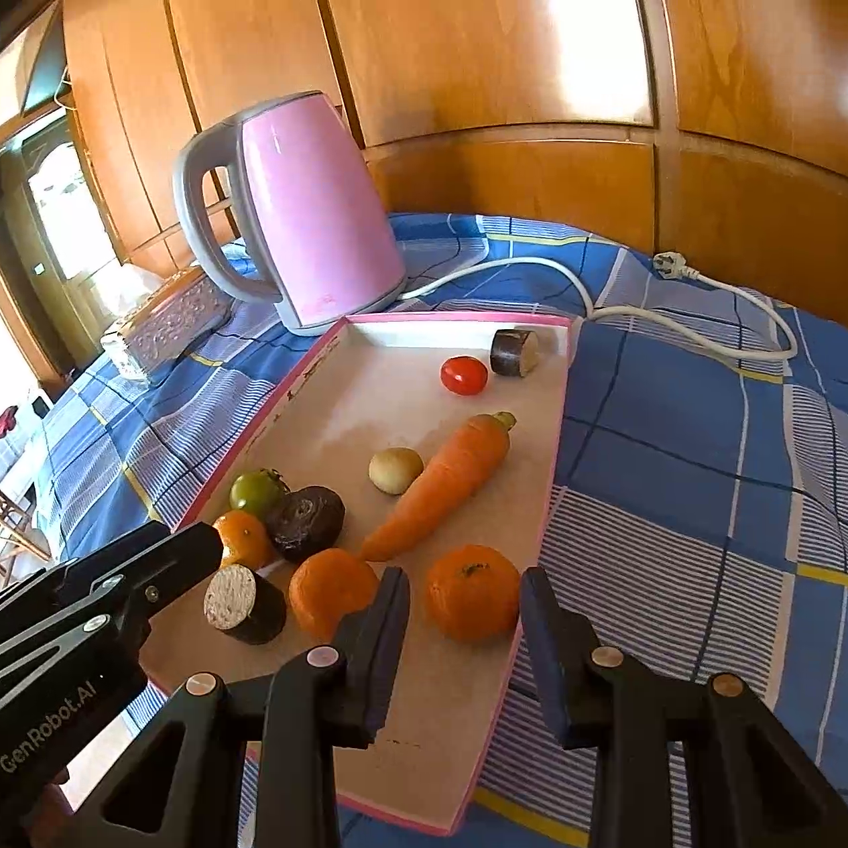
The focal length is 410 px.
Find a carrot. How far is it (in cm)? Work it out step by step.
Location: (478, 446)
Endpoints: (421, 473), (459, 506)
Span in the image = √((459 - 421)² + (506 - 473)²) = 50 px
Physical span ≈ 2.4 cm
Depth = focal length · physical span / span in the image = 410 · 2.4 / 50 = 19.7 cm
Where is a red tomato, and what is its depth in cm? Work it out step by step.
Location: (463, 376)
Endpoints: (440, 375), (487, 375)
Span in the image = 487 - 440 = 47 px
Physical span ≈ 3.1 cm
Depth = focal length · physical span / span in the image = 410 · 3.1 / 47 = 27.0 cm
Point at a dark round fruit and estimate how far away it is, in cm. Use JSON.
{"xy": [306, 519], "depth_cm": 19.3}
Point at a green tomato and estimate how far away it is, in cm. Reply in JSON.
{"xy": [255, 491], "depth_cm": 20.3}
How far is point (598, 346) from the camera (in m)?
0.281
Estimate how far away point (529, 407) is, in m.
0.255
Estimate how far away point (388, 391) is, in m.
0.286
